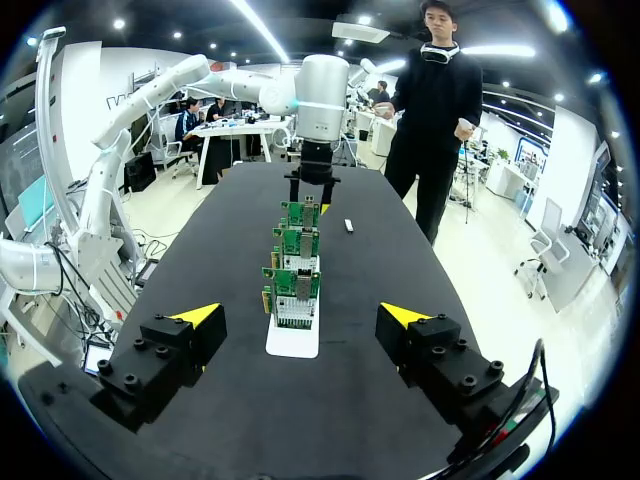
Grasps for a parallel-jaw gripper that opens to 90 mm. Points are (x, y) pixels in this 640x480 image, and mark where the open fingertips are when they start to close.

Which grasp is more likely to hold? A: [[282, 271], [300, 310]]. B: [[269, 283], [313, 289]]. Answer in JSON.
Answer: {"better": "A", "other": "too_narrow"}

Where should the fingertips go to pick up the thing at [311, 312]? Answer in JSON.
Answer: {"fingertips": [[257, 277], [325, 298]]}

